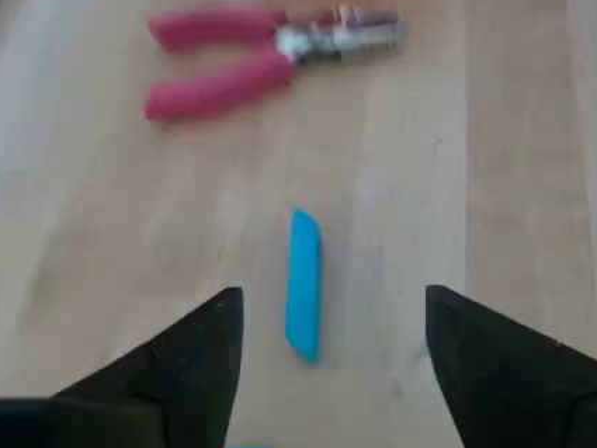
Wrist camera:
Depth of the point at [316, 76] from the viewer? 9.0 inches
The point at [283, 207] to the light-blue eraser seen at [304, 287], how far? 1.6 inches
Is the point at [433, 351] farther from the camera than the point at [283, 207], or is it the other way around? The point at [283, 207]
